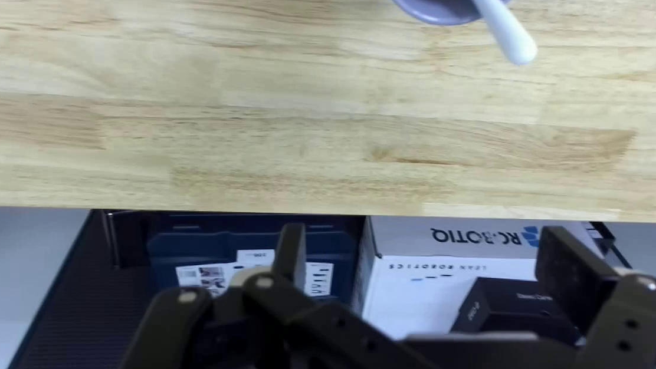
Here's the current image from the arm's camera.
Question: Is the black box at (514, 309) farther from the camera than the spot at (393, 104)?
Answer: yes

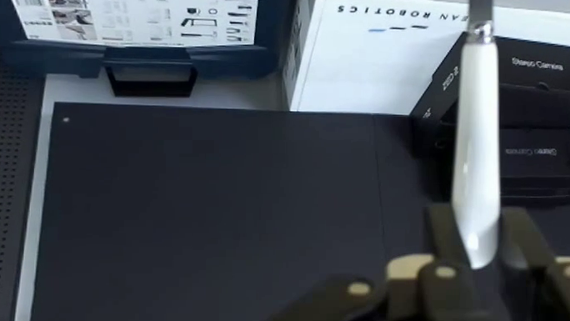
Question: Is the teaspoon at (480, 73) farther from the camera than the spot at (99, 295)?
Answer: no

